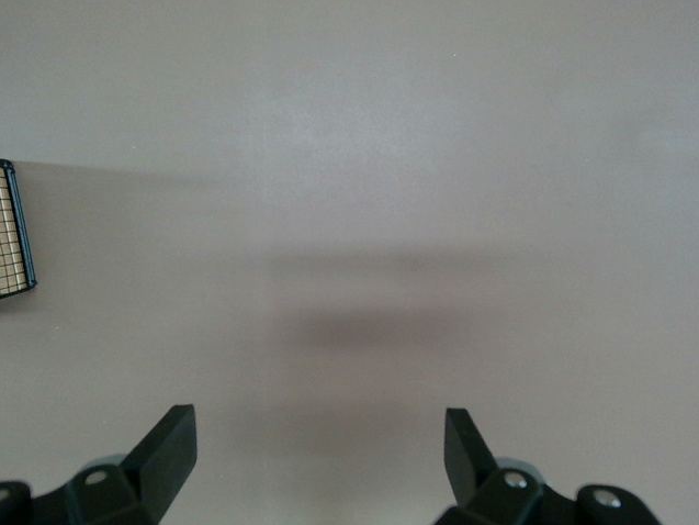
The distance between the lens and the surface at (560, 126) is 49.8 centimeters.
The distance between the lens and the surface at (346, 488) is 57.7 centimeters.
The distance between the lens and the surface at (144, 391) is 55.8 centimeters.
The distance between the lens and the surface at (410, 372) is 54.9 centimeters.
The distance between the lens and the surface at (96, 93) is 49.9 centimeters.
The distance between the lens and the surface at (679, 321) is 53.4 centimeters.
